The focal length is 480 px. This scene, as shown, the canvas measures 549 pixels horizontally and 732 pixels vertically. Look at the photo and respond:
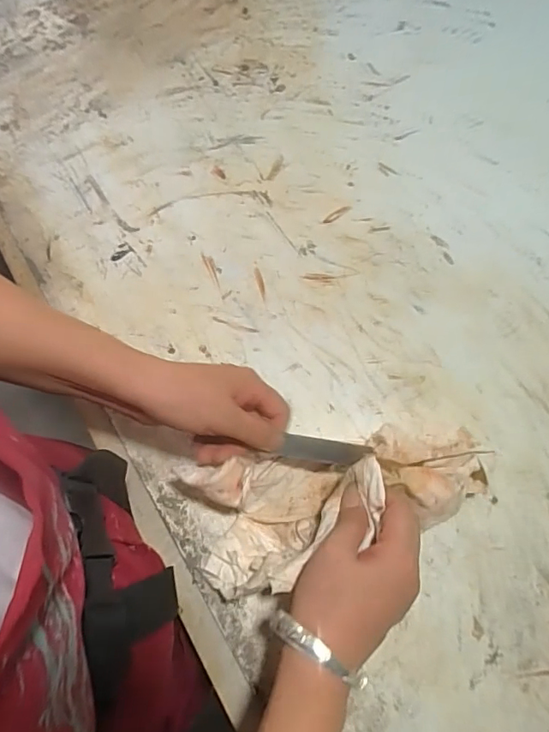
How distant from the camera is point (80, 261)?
48.4 cm

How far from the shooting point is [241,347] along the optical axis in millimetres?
456

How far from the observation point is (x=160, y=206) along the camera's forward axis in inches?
20.14

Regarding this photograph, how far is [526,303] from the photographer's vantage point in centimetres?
48.2

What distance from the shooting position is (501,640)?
0.371 m

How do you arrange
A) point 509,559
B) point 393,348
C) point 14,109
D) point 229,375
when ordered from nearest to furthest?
point 229,375 → point 509,559 → point 393,348 → point 14,109

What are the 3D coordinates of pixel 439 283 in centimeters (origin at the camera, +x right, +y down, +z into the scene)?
(16.7, -8.4, 48.8)

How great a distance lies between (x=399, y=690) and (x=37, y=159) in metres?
0.614

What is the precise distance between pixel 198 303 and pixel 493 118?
0.416 meters

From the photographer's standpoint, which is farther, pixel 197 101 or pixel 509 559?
pixel 197 101

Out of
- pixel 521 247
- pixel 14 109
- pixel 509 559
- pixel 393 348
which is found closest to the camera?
pixel 509 559

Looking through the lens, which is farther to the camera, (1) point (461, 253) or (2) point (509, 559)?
(1) point (461, 253)

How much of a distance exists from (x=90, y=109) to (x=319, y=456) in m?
0.481

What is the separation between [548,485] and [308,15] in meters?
0.630

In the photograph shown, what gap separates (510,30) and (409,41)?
5.32 inches

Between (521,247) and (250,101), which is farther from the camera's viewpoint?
(250,101)

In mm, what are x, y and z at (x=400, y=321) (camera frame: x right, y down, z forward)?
(122, -44, 469)

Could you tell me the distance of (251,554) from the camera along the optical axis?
1.225 feet

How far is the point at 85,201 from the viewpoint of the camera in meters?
0.514

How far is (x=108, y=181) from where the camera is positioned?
20.62 inches

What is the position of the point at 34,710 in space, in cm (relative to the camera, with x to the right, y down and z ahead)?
(-8.5, 12.2, 17.0)

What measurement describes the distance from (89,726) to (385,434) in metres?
0.269

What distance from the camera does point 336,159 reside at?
0.541m
